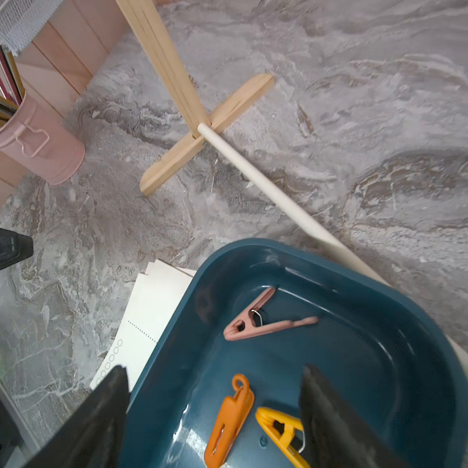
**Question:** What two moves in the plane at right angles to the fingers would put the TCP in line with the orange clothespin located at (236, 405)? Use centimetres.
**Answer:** 1.5 cm right / 10.9 cm down

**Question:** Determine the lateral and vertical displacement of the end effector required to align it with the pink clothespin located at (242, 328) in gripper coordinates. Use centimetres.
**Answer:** 2.3 cm right / 9.3 cm down

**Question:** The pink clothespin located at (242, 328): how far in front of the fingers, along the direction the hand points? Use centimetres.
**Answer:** approximately 11.4 cm

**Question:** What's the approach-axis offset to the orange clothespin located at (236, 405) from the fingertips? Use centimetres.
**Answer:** approximately 5.9 cm

